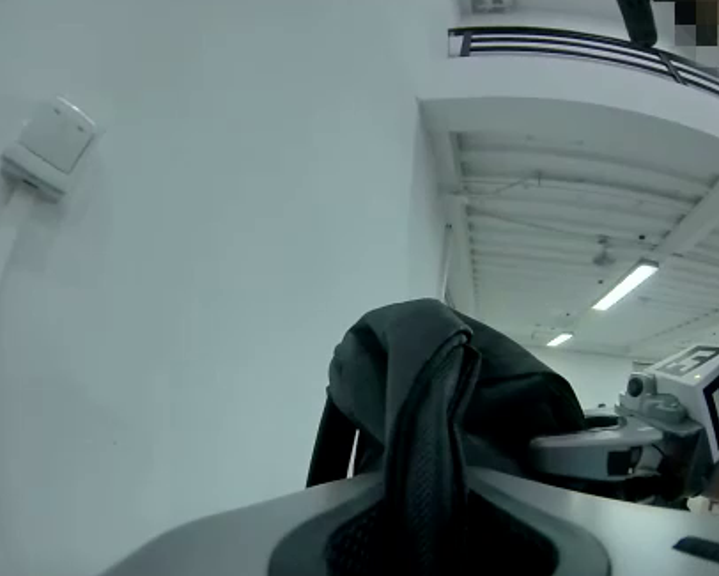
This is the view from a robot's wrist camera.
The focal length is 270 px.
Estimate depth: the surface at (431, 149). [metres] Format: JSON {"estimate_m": 1.563}
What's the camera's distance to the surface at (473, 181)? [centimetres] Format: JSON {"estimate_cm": 201.0}
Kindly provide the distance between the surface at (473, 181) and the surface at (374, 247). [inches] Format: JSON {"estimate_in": 59.8}
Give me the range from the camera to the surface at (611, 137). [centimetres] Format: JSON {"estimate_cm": 96.3}
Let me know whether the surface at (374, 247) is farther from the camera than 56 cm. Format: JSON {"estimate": true}
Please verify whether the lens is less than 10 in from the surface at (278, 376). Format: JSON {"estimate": false}
